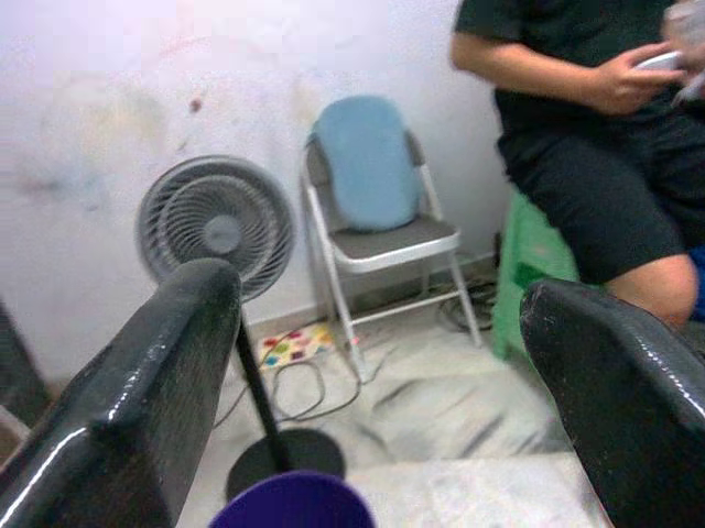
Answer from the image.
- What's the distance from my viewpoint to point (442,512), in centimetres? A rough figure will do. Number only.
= 94
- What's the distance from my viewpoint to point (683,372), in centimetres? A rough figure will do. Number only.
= 6
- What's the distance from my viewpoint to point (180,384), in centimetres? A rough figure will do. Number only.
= 7
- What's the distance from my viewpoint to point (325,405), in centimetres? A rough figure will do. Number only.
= 129
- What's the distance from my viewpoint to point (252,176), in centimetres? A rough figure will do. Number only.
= 78
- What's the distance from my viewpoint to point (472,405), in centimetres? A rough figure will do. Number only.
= 120
